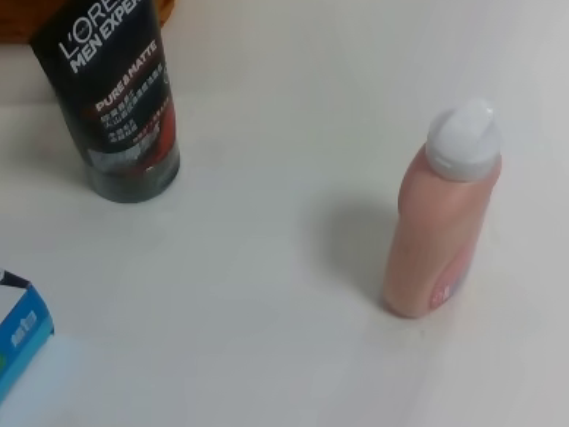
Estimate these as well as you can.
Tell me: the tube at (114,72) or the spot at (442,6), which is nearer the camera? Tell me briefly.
I'd say the tube at (114,72).
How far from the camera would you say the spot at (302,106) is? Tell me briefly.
The camera is 48.4 centimetres from the spot at (302,106).
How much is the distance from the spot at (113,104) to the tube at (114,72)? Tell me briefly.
Around 1.5 centimetres, point to point.
